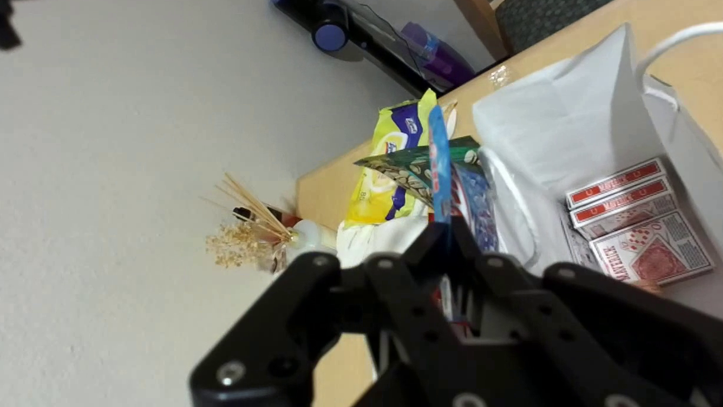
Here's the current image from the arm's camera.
Q: Estimate depth: the spot at (11, 391). Round it.
A: 46 centimetres
Q: Estimate depth: the spot at (62, 145). Round it.
A: 60 centimetres
Q: Estimate depth: the spot at (144, 218). Round it.
A: 65 centimetres
